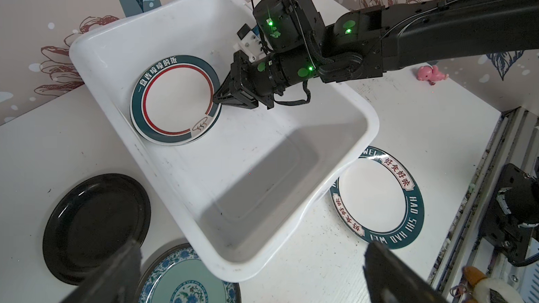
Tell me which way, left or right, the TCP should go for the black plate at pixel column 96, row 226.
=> Left.
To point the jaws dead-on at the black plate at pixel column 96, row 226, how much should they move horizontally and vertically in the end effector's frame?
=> 0.246 meters left, 0.220 meters down.
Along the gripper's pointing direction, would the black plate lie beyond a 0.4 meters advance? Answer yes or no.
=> No.
